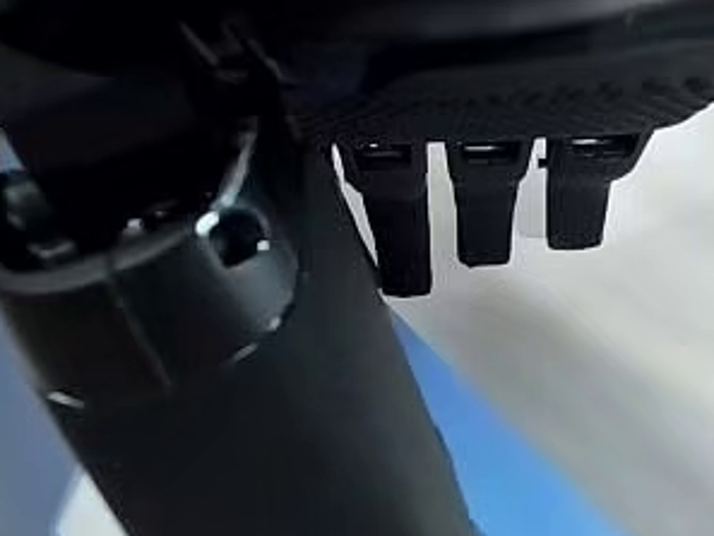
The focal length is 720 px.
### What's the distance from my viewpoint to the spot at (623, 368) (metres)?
Around 0.234 metres.

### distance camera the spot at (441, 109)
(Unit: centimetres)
About 7.0 centimetres.

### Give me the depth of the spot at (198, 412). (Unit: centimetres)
About 6.1 centimetres.

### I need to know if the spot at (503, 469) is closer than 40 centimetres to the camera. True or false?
True

